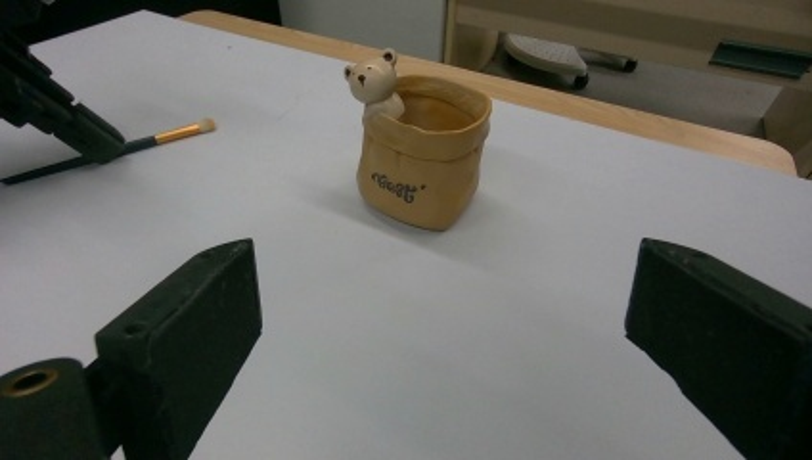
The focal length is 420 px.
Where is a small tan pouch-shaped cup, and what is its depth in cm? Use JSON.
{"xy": [422, 150], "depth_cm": 23.4}
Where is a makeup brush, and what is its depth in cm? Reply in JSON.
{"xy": [198, 129], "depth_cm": 35.9}
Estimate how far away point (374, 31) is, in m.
1.555
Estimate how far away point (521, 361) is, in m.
0.212
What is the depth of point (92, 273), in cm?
24.8
